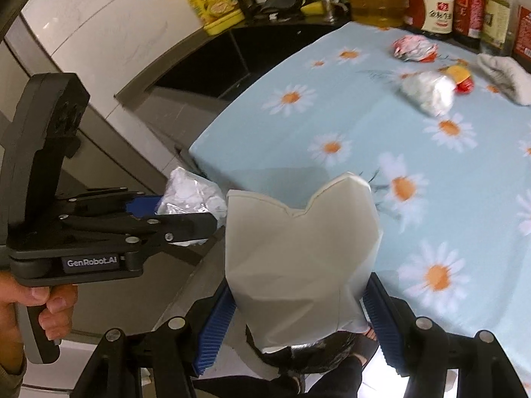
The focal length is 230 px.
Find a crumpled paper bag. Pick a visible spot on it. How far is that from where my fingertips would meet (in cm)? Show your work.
Where the fingertips would meet: at (300, 284), depth ≈ 12.9 cm
Crumpled paper bag: at (301, 256), depth ≈ 9.9 cm
Ahead = object depth − fingertip depth = 9.9 − 12.9 = -3.0 cm
Right of the fingertips ≈ 0.0 cm
Down from the fingertips ≈ -2.1 cm
Straight-line distance = √(ahead² + right² + down²) = √((-3.0)² + 0.0² + (-2.1)²) = 3.7 cm
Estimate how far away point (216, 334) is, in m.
0.082
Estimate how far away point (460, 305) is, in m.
0.126
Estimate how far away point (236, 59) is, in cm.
59.1
